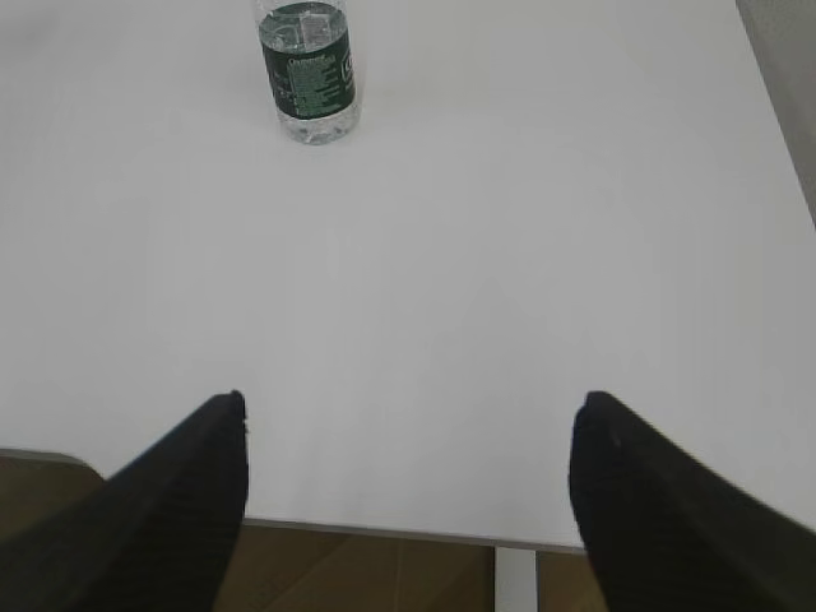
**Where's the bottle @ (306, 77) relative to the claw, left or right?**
left

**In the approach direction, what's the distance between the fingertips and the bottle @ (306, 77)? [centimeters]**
33.5 cm

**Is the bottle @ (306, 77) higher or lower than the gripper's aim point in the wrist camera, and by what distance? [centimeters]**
2.5 cm up

